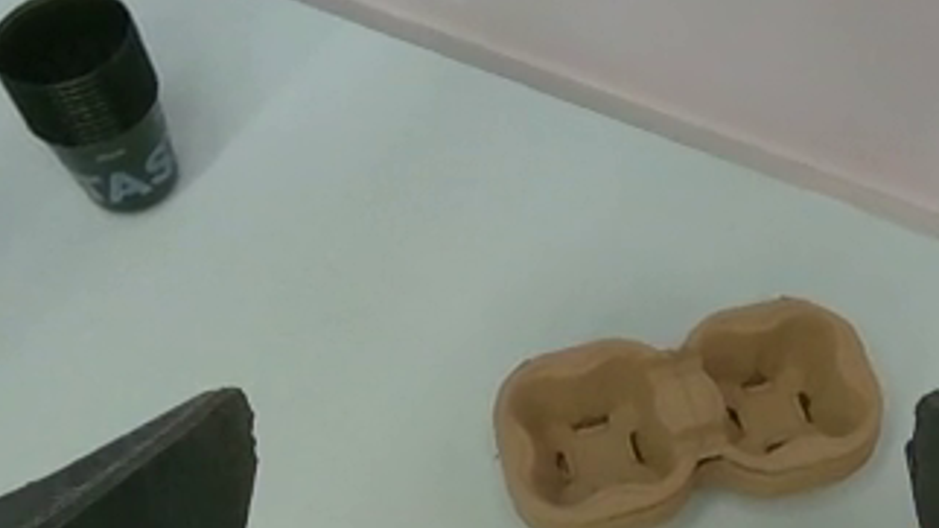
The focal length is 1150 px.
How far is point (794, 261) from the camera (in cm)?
77.8
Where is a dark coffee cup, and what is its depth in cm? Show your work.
Position in the image: (80, 112)
Edges: (32, 131), (152, 71)
Size in pixels = sqrt((152 - 32)**2 + (131 - 71)**2) = 134 px
Physical size ~ 8.3 cm
Distance from the camera = focal length * physical size / size in pixels = 1150 * 8.3 / 134 = 71.2 cm
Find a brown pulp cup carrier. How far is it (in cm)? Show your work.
Position in the image: (765, 404)
Edges: (504, 463), (872, 373)
Size in pixels = sqrt((872 - 504)**2 + (463 - 373)**2) = 379 px
Physical size ~ 21.2 cm
Distance from the camera = focal length * physical size / size in pixels = 1150 * 21.2 / 379 = 64.3 cm
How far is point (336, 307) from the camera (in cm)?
76.0
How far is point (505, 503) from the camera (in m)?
0.678
